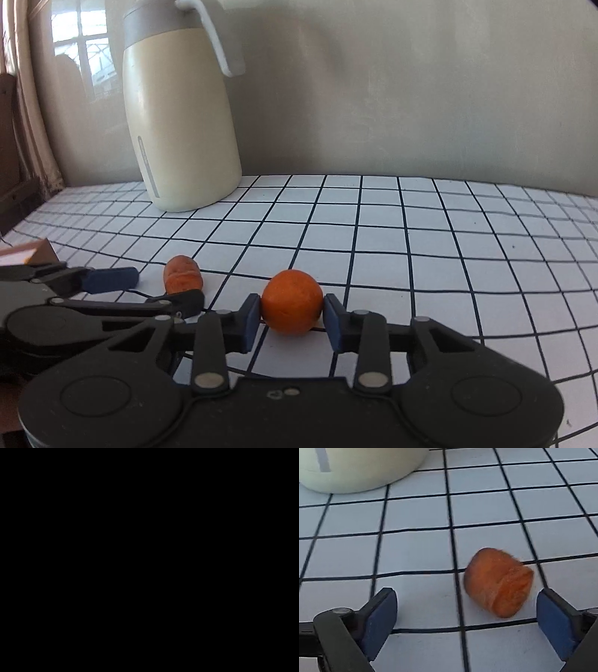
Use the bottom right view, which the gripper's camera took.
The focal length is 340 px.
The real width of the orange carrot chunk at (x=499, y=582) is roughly 3.3 centimeters.
